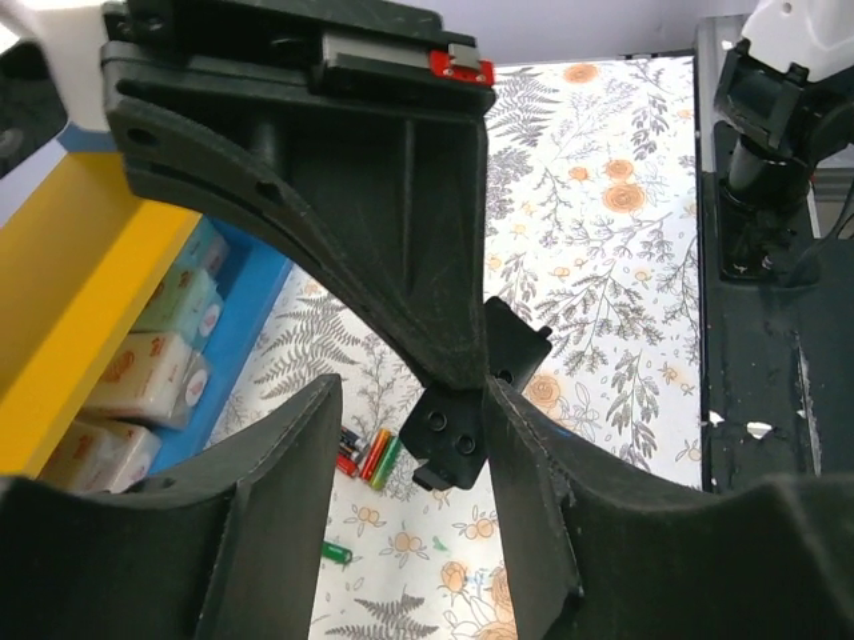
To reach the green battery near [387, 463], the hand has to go left.
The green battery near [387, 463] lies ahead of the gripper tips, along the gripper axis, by 9.4 cm.
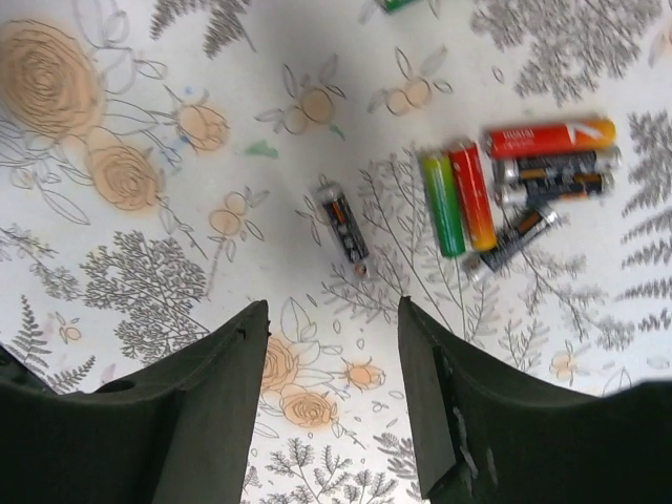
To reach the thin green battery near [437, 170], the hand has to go right.
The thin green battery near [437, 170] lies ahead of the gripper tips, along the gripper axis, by 4.1 cm.
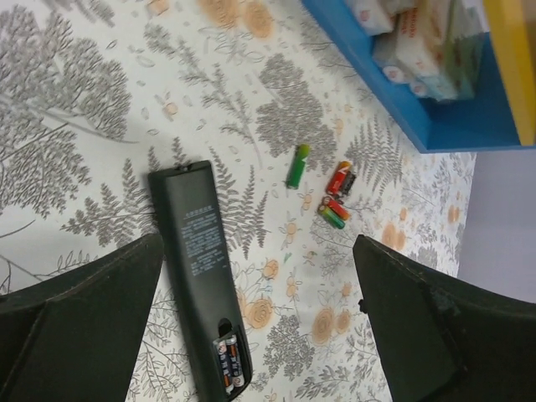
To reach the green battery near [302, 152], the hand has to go right.
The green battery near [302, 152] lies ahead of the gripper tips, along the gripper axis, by 15.0 cm.
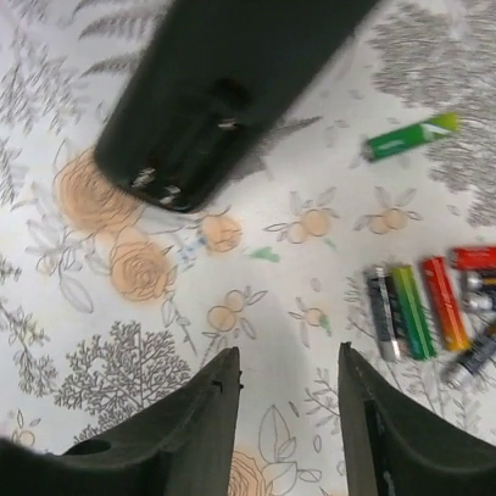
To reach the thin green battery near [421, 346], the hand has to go right.
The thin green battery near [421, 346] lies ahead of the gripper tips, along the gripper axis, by 3.8 cm.
